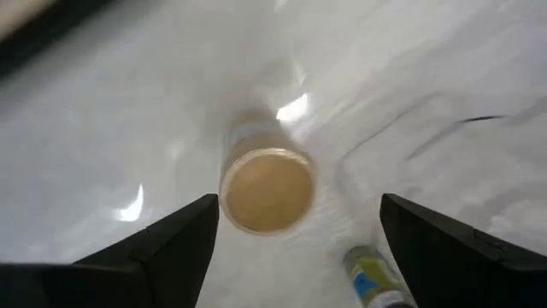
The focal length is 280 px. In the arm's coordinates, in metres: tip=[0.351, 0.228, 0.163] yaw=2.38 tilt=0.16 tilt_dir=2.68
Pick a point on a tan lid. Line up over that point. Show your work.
Tan lid: at (267, 190)
Where the gripper would land: (280, 164)
Gap right in the picture ≈ -0.008 m
Gap up in the picture ≈ -0.016 m
Picture right, in the arm's axes = (cos(yaw), sin(yaw)) = (cos(2.38), sin(2.38)) = (-0.724, 0.690)
Picture up, in the arm's axes = (-sin(yaw), cos(yaw)) = (-0.690, -0.724)
Move = gap right × picture right + gap up × picture up = -0.008 × (-0.724, 0.690) + (-0.016) × (-0.690, -0.724) = (0.017, 0.006) m
Target = tip + move = (0.351, 0.228) + (0.017, 0.006) = (0.368, 0.234) m
Distance to move = √(0.017² + 0.006²) = 0.018 m
Lined up before the move (within 0.02 m)? 0.018 < 0.02, so yes
